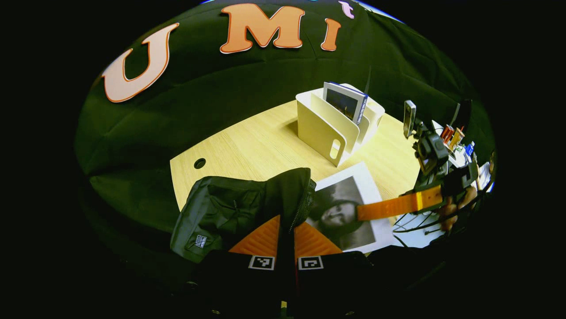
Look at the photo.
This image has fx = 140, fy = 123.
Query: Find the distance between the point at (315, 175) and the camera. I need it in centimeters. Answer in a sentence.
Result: Relative to the camera, the point at (315, 175) sits at a depth of 45.2 cm.
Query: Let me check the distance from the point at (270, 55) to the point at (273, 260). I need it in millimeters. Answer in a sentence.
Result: The direct distance between the point at (270, 55) and the point at (273, 260) works out to 676 mm.
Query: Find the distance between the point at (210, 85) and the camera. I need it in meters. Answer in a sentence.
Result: The range from the camera to the point at (210, 85) is 0.403 m.
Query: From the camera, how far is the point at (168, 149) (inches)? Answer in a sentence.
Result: The z-distance from the camera to the point at (168, 149) is 18.8 in.
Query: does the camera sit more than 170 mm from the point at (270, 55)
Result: yes
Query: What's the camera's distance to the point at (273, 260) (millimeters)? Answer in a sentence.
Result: Looking through the camera, the point at (273, 260) is about 64 mm away.
